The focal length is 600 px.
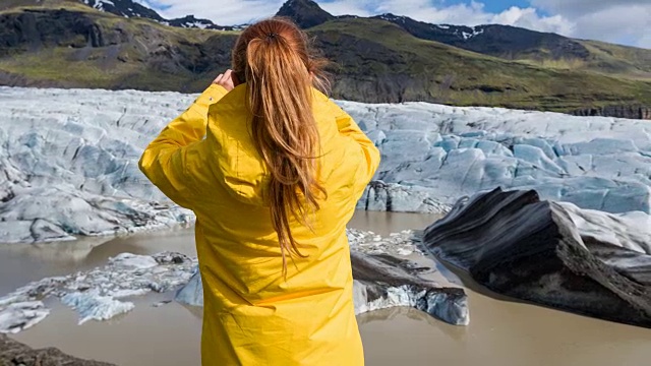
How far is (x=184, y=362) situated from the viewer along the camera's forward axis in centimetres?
432

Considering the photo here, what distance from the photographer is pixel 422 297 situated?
5645 mm

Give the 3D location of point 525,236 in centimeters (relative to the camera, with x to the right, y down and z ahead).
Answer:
(217, 58, 648)

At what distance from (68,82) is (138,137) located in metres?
70.7

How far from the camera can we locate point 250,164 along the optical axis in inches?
56.7

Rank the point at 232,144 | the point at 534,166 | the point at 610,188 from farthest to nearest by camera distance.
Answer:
1. the point at 534,166
2. the point at 610,188
3. the point at 232,144

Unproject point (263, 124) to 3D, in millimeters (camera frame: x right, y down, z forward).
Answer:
(-149, -141, 1445)

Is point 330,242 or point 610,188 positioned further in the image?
point 610,188

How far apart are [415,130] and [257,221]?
15209 mm

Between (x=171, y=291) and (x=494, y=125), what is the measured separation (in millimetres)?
13558

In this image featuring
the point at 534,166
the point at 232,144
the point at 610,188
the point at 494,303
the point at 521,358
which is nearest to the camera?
the point at 232,144

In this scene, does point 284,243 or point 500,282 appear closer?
point 284,243

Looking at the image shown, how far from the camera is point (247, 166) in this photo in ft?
4.71

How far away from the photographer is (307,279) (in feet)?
5.26

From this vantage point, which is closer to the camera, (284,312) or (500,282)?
(284,312)

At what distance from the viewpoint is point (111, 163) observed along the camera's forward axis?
13586 mm

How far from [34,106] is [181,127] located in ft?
57.7

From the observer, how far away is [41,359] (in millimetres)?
3531

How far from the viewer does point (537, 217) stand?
6.67m

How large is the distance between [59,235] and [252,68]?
28.1 feet

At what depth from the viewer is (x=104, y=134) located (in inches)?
592

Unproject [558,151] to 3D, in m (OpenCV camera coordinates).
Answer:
(5.74, -0.76, 14.70)

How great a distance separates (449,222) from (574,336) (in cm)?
381
